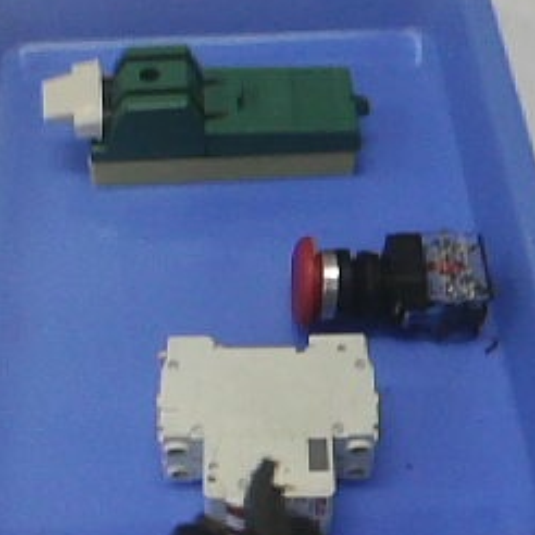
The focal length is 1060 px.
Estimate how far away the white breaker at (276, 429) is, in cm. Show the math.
Physical span ≈ 7.7 cm
Edges: (157, 429), (379, 429)
Span in pixels = 379 - 157 = 222 px
Distance from the camera = focal length × physical span / span in pixels = 1060 × 7.7 / 222 = 36.8 cm
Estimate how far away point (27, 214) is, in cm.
47.2
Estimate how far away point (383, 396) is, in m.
0.42
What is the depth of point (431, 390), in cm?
41.6
